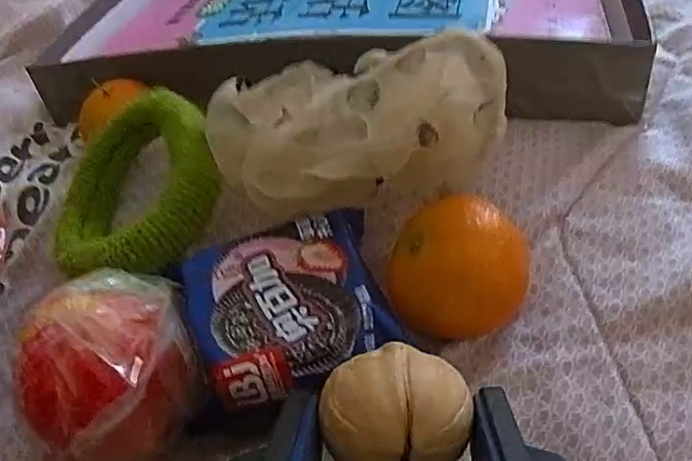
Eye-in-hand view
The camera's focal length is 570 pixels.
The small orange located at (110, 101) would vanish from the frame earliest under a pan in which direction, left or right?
right
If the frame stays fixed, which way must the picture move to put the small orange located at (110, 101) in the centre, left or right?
right
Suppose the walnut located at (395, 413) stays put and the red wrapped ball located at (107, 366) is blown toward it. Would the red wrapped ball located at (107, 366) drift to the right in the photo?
yes
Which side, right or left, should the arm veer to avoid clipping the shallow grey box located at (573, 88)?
left
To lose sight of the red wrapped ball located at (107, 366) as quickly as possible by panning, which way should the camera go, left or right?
right
